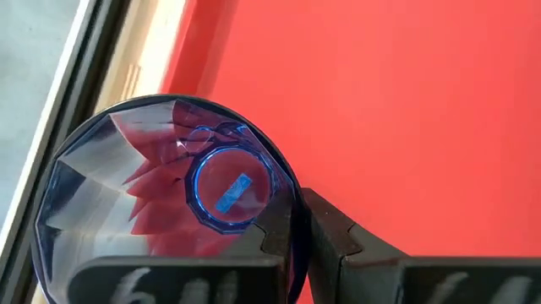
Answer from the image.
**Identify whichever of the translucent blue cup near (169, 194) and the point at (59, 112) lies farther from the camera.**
The point at (59, 112)

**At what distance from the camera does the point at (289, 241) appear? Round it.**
7 centimeters

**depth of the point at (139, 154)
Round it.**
10 centimeters

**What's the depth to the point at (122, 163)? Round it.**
10 centimeters

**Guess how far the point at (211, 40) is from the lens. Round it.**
23 centimeters

